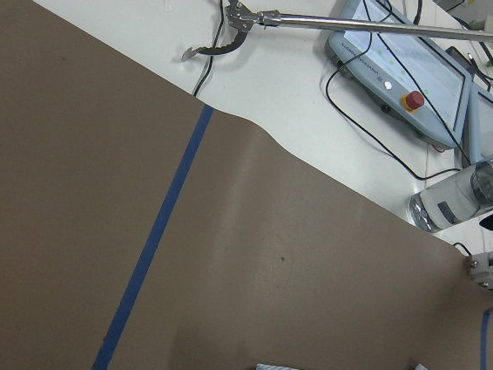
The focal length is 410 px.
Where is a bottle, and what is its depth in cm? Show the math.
Pixel: (455, 196)
Edges: (450, 176), (470, 218)
Apparent span = sqrt((470 - 450)**2 + (218 - 176)**2) = 47 px
True span ~ 6.5 cm
Distance from the camera = focal length * true span / apparent span = 410 * 6.5 / 47 = 56.7 cm
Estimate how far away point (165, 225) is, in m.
0.341
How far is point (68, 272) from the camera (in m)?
0.296
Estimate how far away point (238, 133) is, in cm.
40.5
